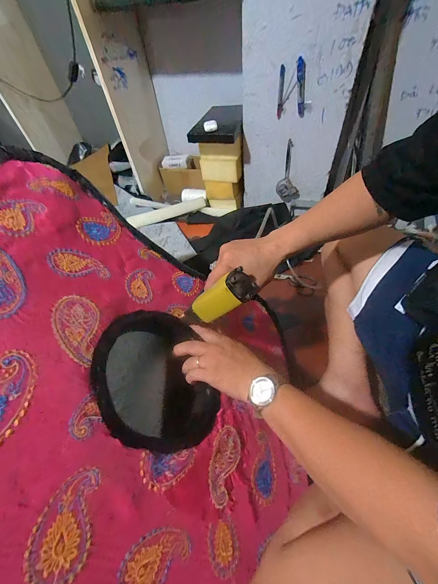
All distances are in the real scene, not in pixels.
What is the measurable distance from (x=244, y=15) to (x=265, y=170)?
405 millimetres

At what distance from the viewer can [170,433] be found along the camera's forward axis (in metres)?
0.347

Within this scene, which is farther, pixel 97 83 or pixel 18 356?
pixel 97 83

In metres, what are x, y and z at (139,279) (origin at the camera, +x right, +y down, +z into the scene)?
(-0.131, -0.021, 0.408)

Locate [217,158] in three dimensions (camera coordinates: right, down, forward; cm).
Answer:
(-0.7, -49.4, 91.0)

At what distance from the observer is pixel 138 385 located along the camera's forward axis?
15.50 inches

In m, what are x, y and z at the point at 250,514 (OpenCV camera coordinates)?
(0.043, 0.300, 0.333)

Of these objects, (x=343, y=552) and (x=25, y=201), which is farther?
(x=25, y=201)

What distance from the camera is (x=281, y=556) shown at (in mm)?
239

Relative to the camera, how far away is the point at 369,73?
2.519ft

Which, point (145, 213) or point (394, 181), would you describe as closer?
point (394, 181)

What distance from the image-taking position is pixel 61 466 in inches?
8.76

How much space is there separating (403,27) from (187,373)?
43.32 inches

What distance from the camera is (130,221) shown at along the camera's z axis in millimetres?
1034

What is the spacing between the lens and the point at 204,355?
39.8cm

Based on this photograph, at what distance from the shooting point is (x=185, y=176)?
1.135 meters

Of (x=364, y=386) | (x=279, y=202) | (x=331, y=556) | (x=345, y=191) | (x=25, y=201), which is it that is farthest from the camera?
(x=279, y=202)

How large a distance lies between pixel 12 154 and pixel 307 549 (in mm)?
620

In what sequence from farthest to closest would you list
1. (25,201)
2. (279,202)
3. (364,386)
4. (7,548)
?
(279,202) > (364,386) > (25,201) > (7,548)

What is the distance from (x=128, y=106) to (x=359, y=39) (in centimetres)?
77.6

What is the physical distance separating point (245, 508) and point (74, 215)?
1.587 feet

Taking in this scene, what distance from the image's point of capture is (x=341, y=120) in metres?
0.769

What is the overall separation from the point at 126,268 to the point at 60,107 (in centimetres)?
124.4
